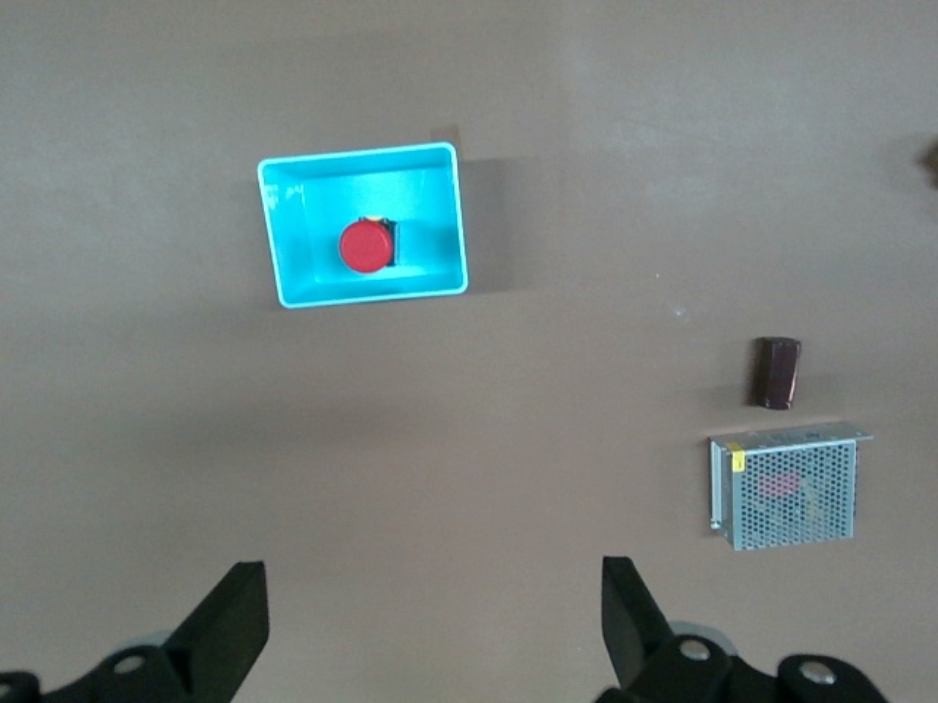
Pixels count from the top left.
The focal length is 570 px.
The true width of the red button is 37 millimeters.
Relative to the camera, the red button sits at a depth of 411 millimeters.
